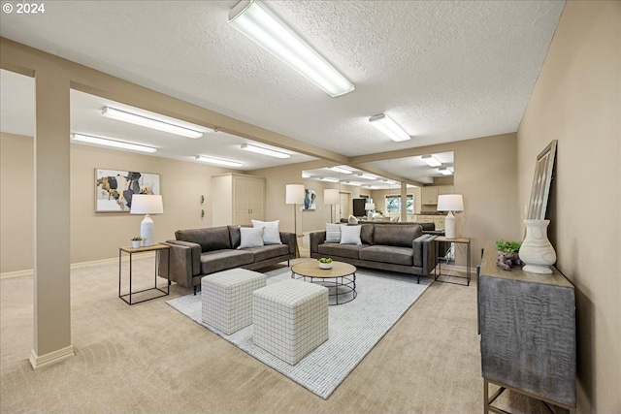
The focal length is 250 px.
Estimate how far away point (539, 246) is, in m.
1.447
